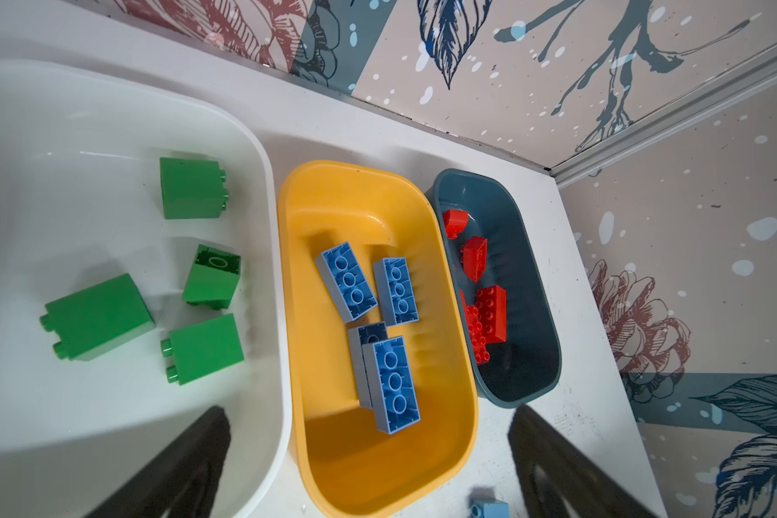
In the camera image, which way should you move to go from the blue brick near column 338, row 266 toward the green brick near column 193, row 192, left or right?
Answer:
left
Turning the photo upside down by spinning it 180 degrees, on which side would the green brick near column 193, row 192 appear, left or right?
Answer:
right
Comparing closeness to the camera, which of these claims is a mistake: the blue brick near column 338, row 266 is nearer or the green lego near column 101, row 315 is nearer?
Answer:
the blue brick is nearer
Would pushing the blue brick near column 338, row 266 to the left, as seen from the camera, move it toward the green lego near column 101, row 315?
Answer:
yes
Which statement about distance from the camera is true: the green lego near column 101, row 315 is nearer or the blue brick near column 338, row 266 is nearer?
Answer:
the green lego is nearer
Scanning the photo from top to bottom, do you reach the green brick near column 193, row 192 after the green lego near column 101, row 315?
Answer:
no
